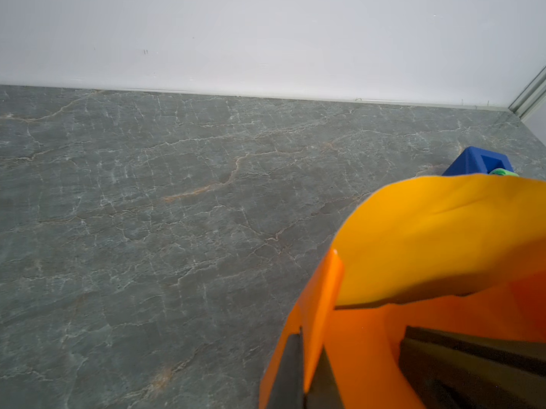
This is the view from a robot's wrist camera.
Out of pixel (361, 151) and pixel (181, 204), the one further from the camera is pixel (361, 151).
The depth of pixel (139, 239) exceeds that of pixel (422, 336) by 17 cm.
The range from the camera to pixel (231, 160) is 35 cm.
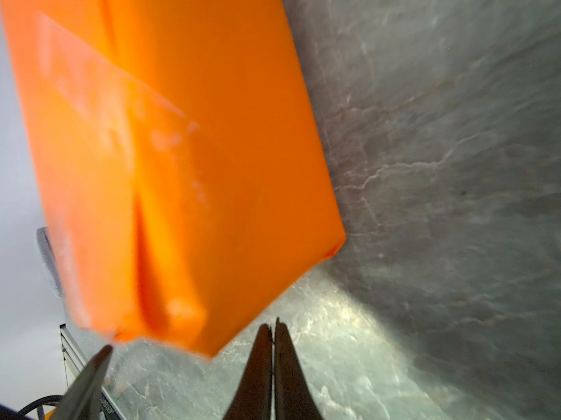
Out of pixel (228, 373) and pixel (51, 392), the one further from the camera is pixel (51, 392).
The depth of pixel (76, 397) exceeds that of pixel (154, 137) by 5 cm.
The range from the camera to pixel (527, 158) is 7 cm.
